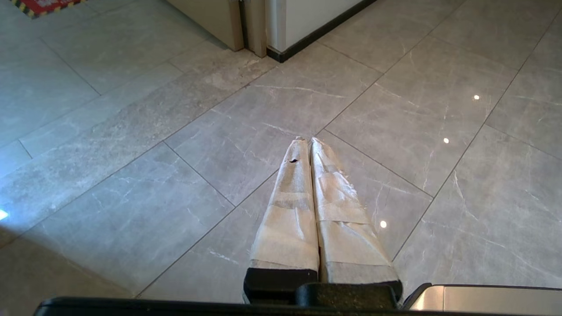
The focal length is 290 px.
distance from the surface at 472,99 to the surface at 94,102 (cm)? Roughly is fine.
146 centimeters.

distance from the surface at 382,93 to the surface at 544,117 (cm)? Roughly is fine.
58 centimeters.

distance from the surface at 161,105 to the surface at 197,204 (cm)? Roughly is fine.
47 centimeters.

